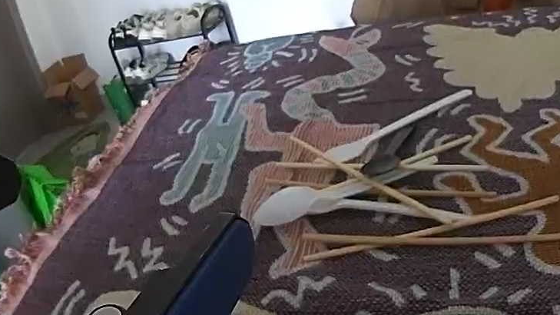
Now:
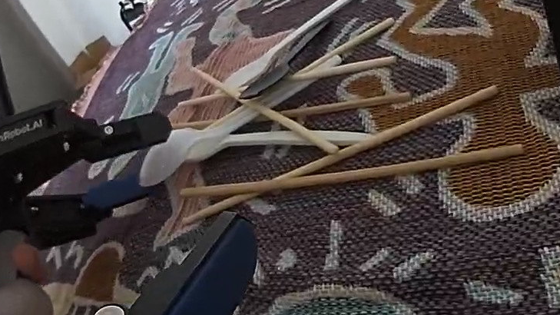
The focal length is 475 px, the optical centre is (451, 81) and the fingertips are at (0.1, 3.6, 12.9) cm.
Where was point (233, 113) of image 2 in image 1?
[346, 183]
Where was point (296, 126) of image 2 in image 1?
[414, 202]
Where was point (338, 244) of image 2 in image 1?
[457, 283]
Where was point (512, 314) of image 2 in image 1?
out of view
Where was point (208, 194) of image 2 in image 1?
[326, 240]
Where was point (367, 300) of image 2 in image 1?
out of view
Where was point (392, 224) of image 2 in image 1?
[497, 273]
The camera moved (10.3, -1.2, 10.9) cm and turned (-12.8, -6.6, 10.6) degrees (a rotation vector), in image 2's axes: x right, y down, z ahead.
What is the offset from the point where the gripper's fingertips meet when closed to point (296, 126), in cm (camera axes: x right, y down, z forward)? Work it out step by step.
Same point in image 1: (414, 202)
Lens distortion: small
Corrected for the turn = (414, 202) rotated by (12.8, 6.6, -10.6) degrees = (482, 93)
Disparity in x = 482 - 296 = 186 px
Pixels from centre = 482 - 451 = 31 px
Depth = (focal length * move right - pixels from centre * move ahead) / disparity = (475 * 10.3 - 31 * 10.9) / 186 = (4892.5 - 337.9) / 186 = 4554.6 / 186 = 24.5 cm
Right of the camera ≈ -8.3 cm
Down from the camera ≈ 2.4 cm
From the fingertips = (right, down, depth) - fingertips = (-8.3, 2.4, 24.5) - (0.1, 3.6, 12.9) = (-8.4, -1.2, 11.6) cm
Between the fingers? no
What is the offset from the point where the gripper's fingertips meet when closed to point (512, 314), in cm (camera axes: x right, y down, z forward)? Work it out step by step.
Same point in image 1: out of view, so can't triangulate
Estimated depth ≈ 14.3 cm
Right of the camera ≈ 2.0 cm
Down from the camera ≈ 7.7 cm
From the fingertips = (right, down, depth) - fingertips = (2.0, 7.7, 14.3) - (0.1, 3.6, 12.9) = (1.9, 4.1, 1.4) cm
Between the fingers? no
